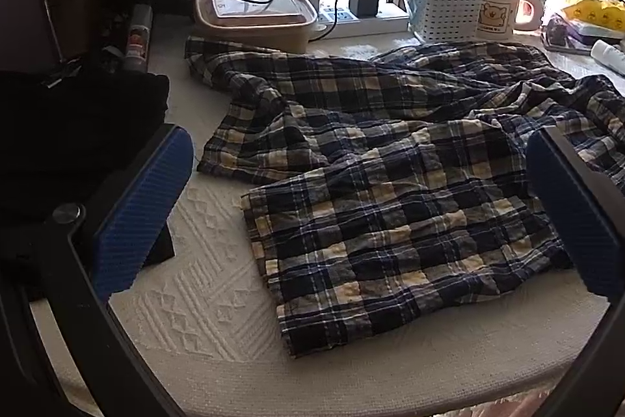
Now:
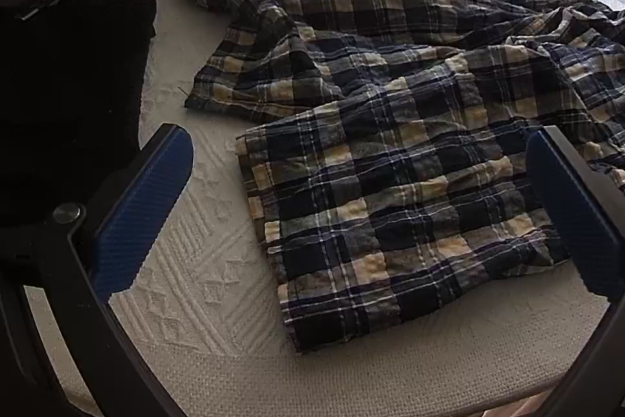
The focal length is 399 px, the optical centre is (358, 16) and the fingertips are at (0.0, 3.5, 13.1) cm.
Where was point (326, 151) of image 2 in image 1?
[314, 206]
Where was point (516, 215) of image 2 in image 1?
[469, 256]
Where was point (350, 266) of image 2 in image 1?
[332, 291]
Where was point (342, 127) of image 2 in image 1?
[326, 188]
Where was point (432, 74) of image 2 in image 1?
[400, 145]
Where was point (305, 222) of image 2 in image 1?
[298, 260]
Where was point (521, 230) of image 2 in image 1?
[473, 267]
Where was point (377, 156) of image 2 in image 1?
[354, 210]
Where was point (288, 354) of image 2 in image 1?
[285, 360]
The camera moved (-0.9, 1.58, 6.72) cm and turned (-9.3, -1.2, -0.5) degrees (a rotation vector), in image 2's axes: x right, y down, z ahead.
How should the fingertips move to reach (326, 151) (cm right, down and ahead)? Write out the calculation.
Same point in image 1: (314, 206)
Lens distortion: too large to triangulate
Depth by eye ≈ 23.0 cm
Right of the camera ≈ -1.9 cm
Down from the camera ≈ 8.1 cm
Offset = (right, down, depth) - fingertips = (-1.9, 8.1, 23.0) - (0.0, 3.5, 13.1) = (-1.9, 4.6, 9.9) cm
Between the fingers? no
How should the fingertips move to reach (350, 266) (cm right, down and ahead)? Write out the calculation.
Same point in image 1: (332, 291)
Lens distortion: too large to triangulate
Depth by eye ≈ 16.5 cm
Right of the camera ≈ -0.4 cm
Down from the camera ≈ 12.0 cm
Offset = (right, down, depth) - fingertips = (-0.4, 12.0, 16.5) - (0.0, 3.5, 13.1) = (-0.4, 8.5, 3.4) cm
Between the fingers? no
